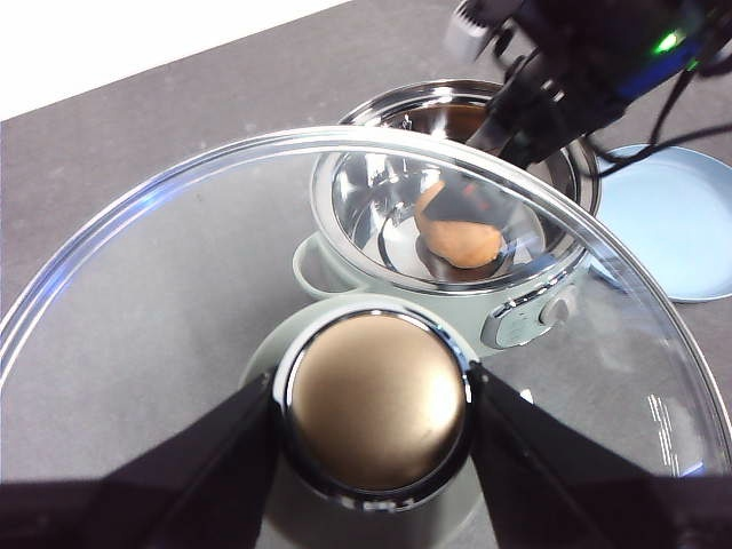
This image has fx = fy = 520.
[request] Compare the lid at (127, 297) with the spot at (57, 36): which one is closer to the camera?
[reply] lid at (127, 297)
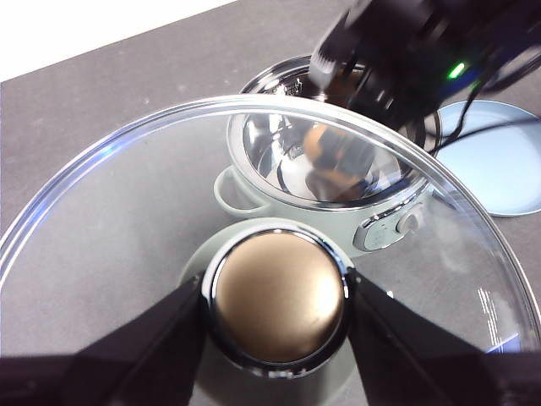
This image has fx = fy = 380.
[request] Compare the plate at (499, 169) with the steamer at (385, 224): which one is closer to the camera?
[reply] steamer
